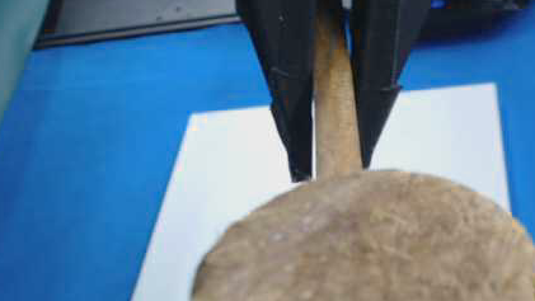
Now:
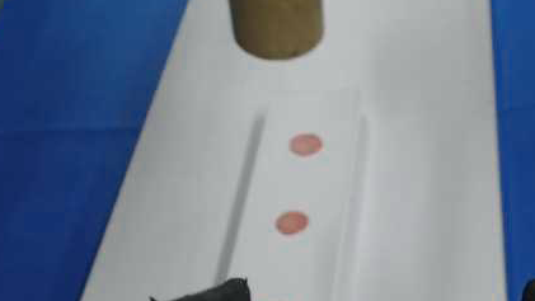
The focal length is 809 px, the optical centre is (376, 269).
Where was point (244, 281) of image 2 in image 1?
moved
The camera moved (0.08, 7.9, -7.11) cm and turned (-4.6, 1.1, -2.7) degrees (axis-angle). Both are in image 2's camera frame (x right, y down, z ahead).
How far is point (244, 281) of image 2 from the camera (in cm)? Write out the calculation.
Match in image 1: it moved, so can't triangulate
Depth by eye ≈ 16.1 cm
